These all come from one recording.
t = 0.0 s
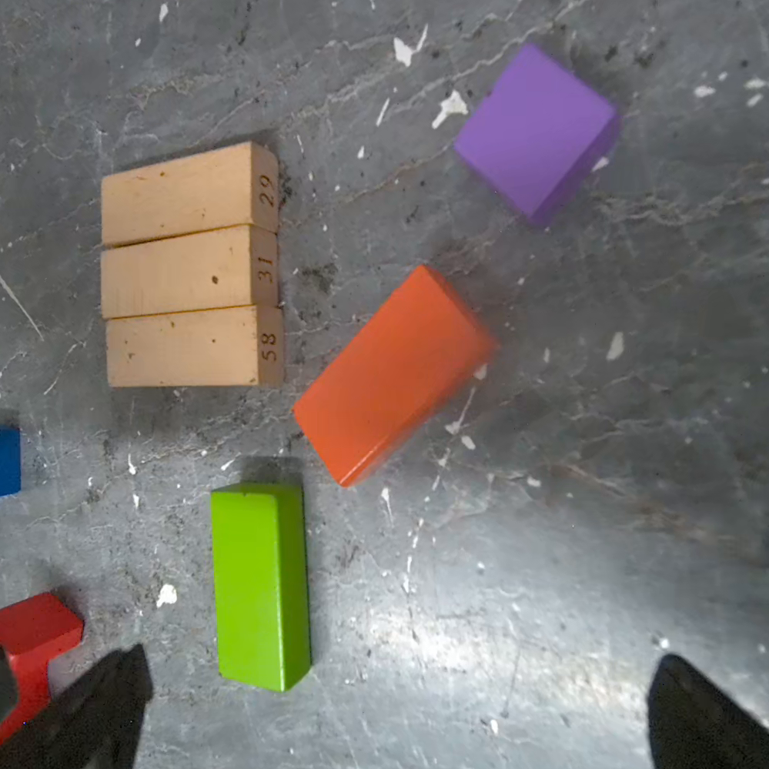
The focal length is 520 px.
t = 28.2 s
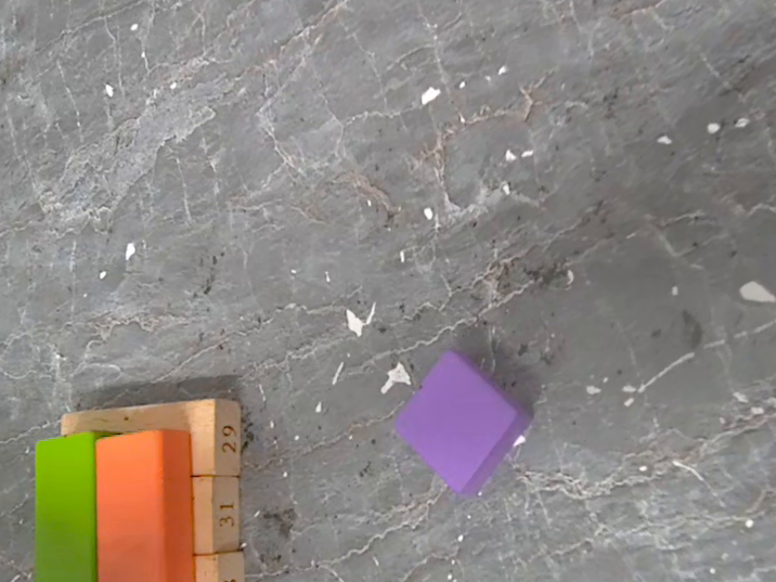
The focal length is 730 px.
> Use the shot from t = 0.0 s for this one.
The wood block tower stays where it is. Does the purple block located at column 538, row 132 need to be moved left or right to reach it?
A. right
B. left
B
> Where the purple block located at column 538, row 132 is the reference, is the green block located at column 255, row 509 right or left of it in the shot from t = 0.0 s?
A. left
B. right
A
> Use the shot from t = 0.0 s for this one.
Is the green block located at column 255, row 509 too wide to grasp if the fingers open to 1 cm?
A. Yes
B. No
A
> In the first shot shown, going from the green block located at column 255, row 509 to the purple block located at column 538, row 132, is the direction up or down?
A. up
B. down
A
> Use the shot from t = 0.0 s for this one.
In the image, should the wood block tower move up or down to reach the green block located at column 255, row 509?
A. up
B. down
B
